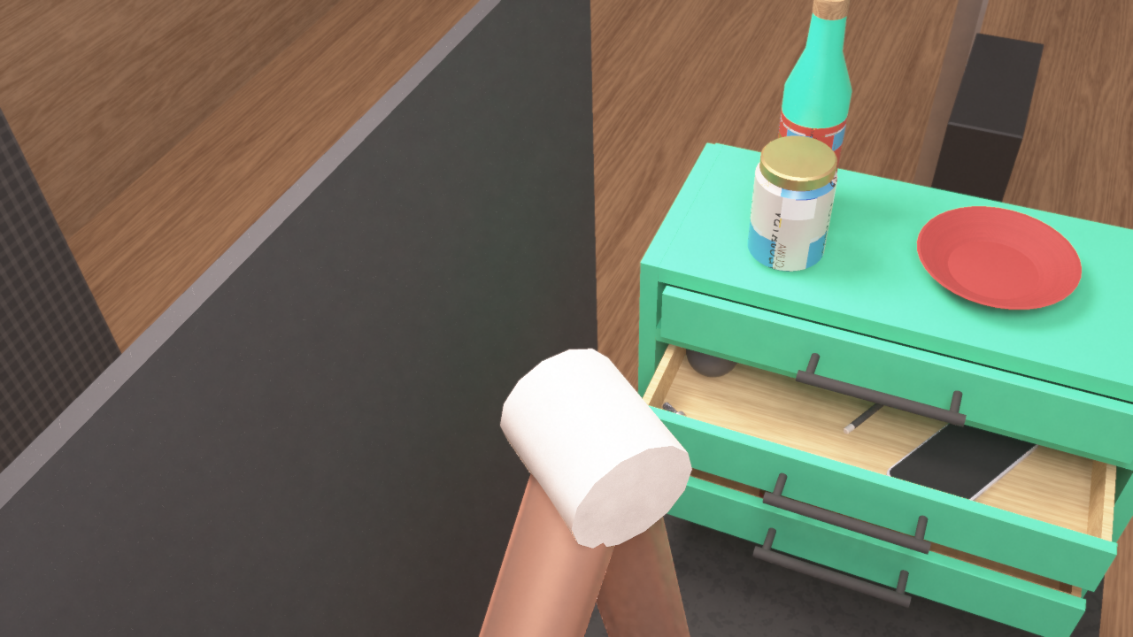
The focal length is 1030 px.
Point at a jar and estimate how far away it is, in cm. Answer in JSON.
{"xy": [792, 203], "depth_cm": 90.5}
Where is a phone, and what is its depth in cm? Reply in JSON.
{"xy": [962, 460], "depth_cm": 99.2}
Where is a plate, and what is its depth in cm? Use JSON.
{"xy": [998, 257], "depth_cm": 96.5}
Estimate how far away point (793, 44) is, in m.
3.742
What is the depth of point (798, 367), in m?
0.977
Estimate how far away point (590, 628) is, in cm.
109.0
